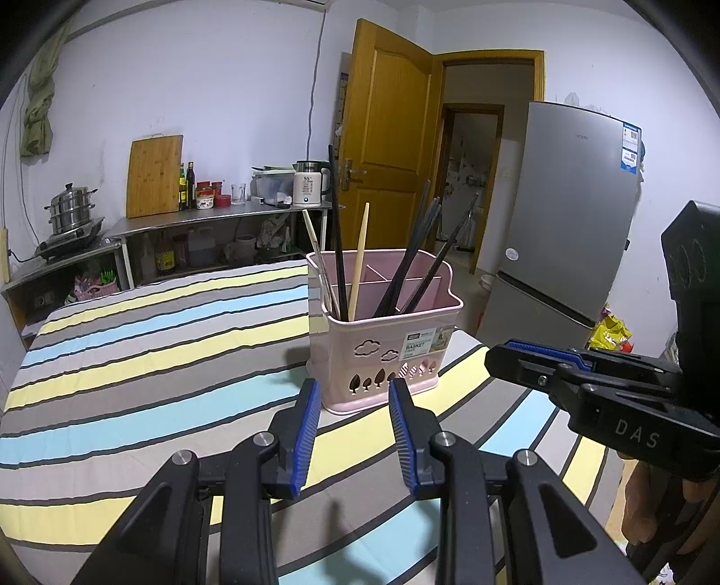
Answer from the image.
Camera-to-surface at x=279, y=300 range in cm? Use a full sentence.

The distance between the lens and the surface at x=279, y=300 is 46.7 cm.

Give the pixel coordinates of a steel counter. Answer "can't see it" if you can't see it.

x=218, y=212

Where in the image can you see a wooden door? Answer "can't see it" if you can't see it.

x=387, y=148

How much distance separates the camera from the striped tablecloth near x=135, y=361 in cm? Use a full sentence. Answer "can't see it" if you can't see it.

The camera sees the striped tablecloth near x=135, y=361 at a depth of 28.0 cm.

